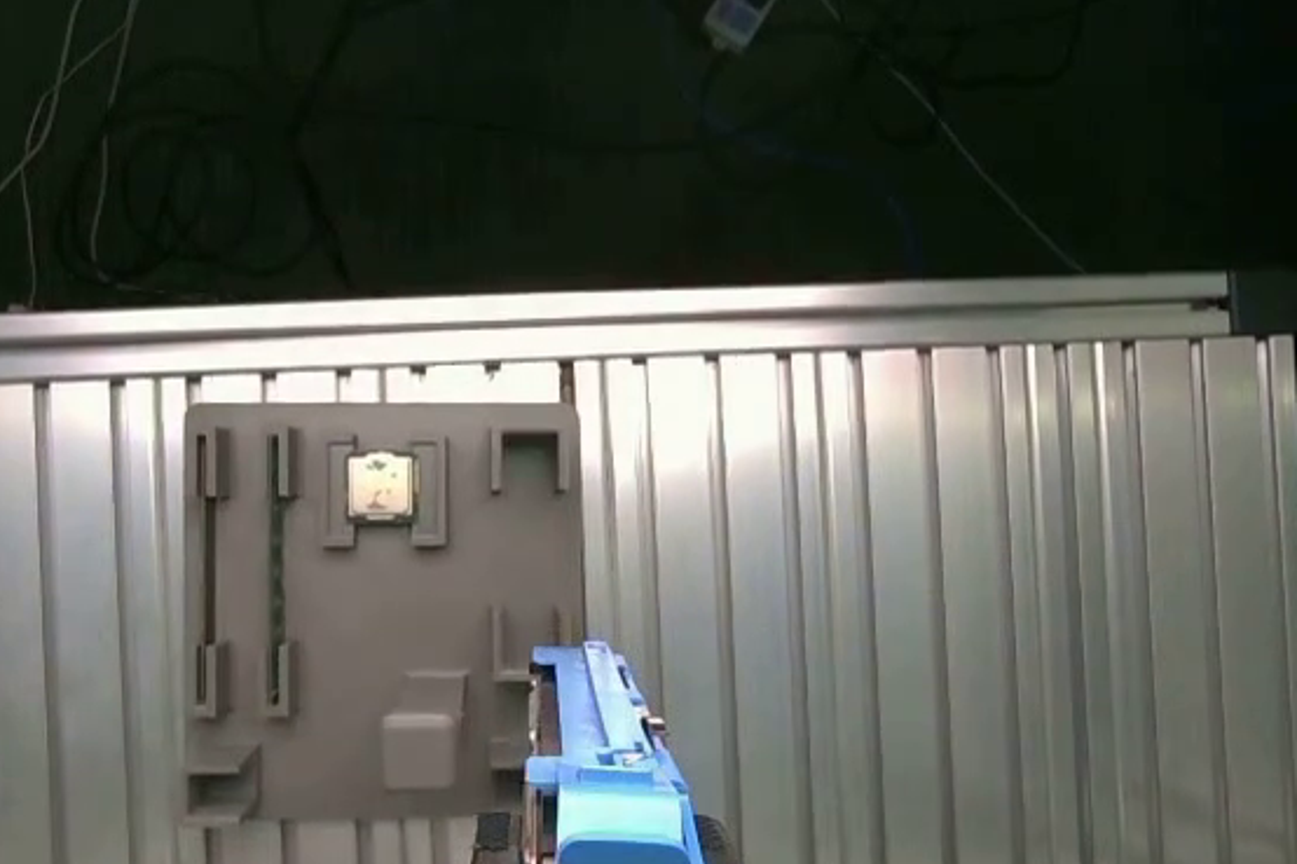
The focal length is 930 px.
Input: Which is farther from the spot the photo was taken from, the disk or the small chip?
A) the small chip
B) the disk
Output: A
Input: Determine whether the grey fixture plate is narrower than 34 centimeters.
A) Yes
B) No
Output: A
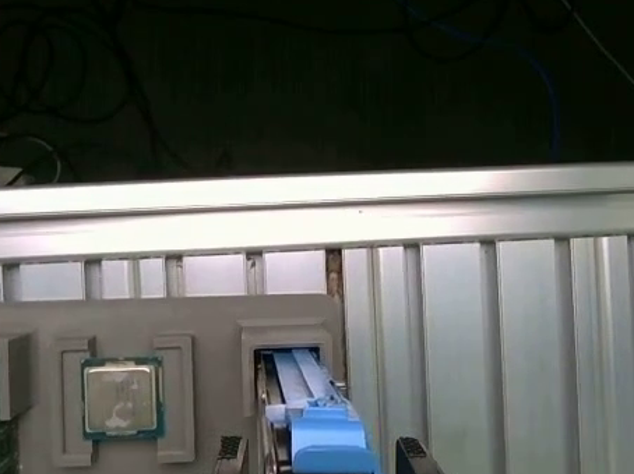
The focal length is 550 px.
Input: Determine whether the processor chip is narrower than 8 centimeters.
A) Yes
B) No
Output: A
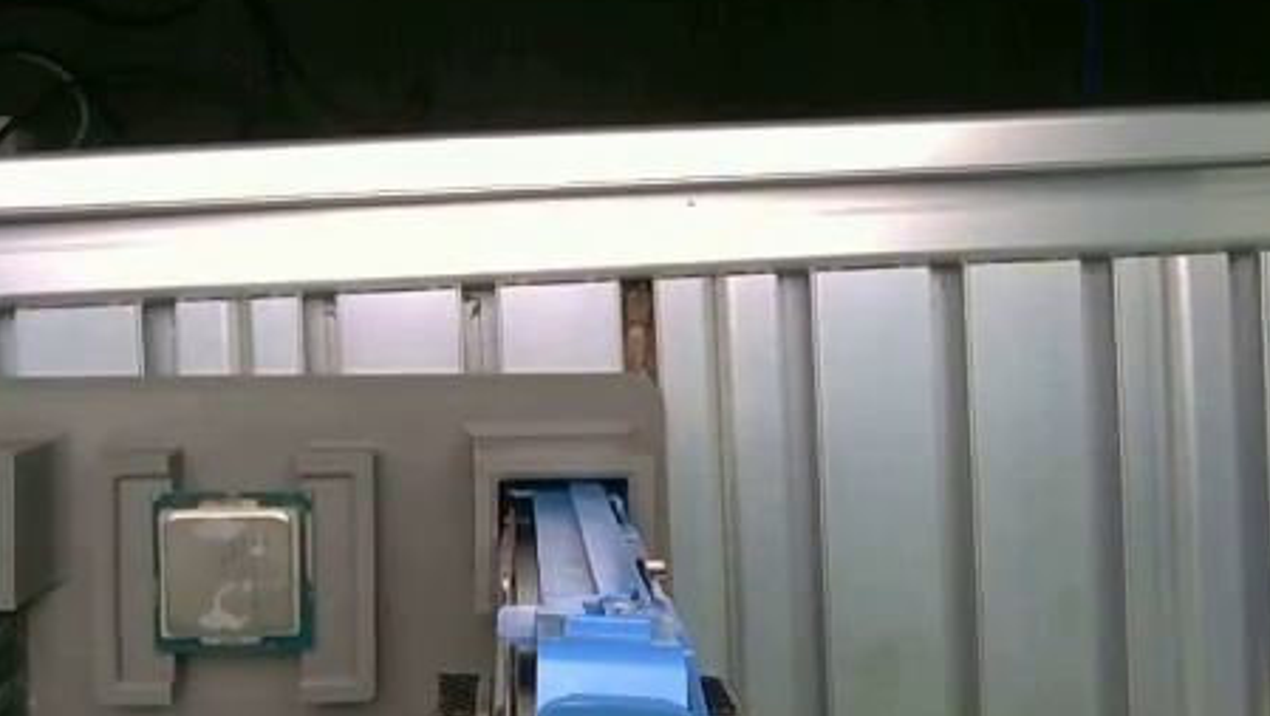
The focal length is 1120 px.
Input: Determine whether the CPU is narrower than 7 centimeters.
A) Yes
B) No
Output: A
